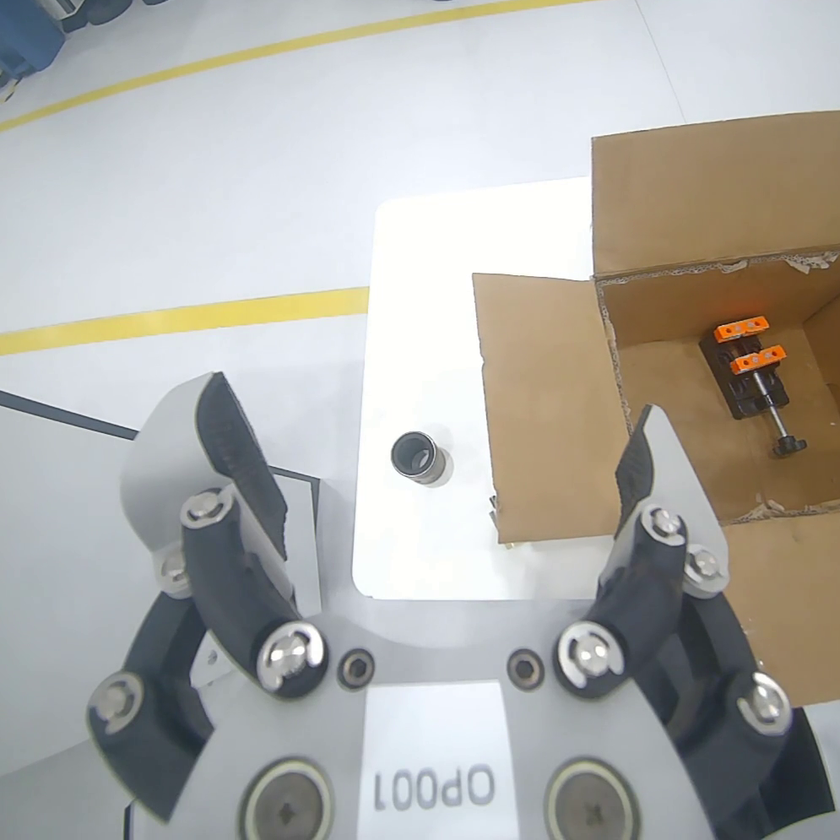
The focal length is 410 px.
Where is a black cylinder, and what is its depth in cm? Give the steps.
Position in the image: (419, 458)
Endpoints: (403, 475), (434, 442)
Span in the image = √((434 - 403)² + (475 - 442)²) = 45 px
True span ≈ 4.8 cm
Distance from the camera = focal length × true span / span in the image = 410 × 4.8 / 45 = 43.7 cm
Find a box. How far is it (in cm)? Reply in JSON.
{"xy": [750, 200], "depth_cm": 34.2}
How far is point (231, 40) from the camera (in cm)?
194.8
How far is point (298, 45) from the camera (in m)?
1.852
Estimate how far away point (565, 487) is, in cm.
30.5
